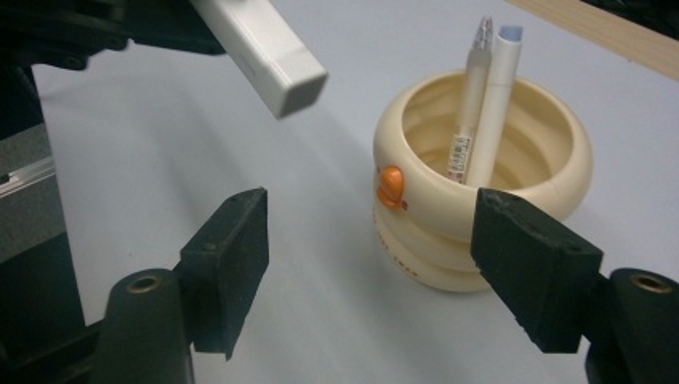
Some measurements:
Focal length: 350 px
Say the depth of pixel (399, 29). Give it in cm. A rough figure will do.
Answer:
38 cm
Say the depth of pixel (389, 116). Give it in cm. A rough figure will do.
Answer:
17 cm
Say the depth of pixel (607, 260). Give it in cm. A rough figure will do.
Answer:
22 cm
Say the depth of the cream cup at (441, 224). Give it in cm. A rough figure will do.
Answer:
15 cm
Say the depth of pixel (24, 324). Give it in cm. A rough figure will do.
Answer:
26 cm
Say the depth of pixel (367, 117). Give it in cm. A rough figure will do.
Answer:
31 cm
